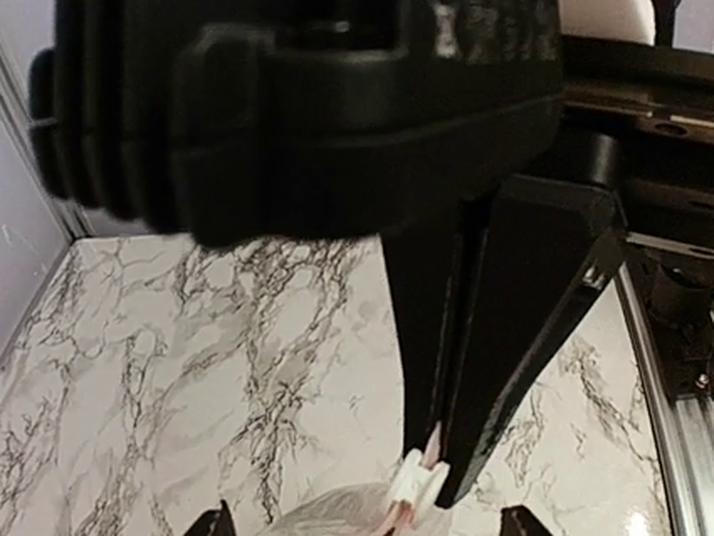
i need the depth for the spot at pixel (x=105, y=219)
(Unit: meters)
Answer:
Its depth is about 0.775 meters.
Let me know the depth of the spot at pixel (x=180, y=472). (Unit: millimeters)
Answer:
That's 471 millimeters.
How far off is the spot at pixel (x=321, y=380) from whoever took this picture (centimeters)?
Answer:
52.6 centimeters.
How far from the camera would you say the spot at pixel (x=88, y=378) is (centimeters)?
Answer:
Its depth is about 56.7 centimeters.
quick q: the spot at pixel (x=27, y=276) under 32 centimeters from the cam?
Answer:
No.
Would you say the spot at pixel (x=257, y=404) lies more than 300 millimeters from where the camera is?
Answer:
Yes.
